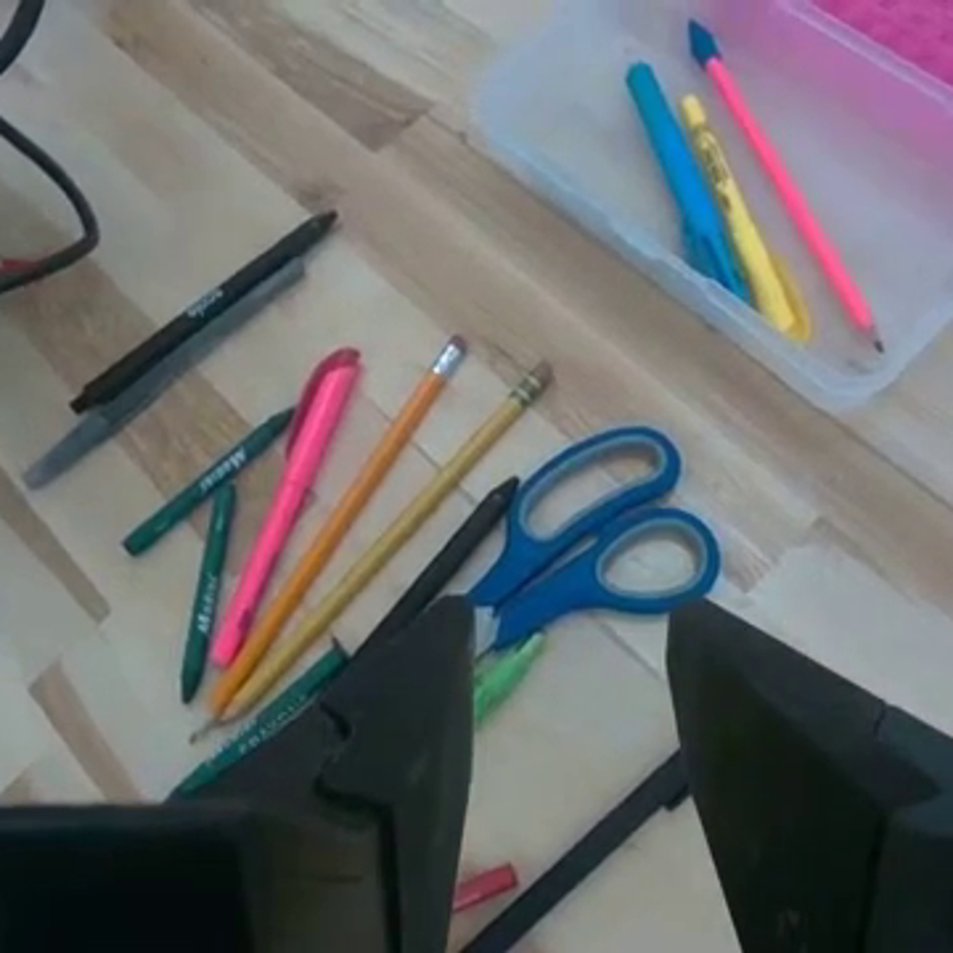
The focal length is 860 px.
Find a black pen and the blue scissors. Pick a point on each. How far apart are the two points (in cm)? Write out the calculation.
Black pen: at (123, 374), depth: about 37.4 cm
Blue scissors: at (538, 583), depth: about 32.0 cm
Offset across the image: about 19.8 cm
Depth offset = 37.4 - 32.0 = 5.4 cm
Distance = sqrt(offset across the image^2 + depth offset^2) = sqrt(19.8^2 + 5.4^2) = 20.5 cm
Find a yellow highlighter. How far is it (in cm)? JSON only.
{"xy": [774, 289], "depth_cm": 34.4}
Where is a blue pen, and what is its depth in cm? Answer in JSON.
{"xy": [710, 255], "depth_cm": 35.4}
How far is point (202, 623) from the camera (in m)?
0.33
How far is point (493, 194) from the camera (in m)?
0.39
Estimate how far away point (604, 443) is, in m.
0.34
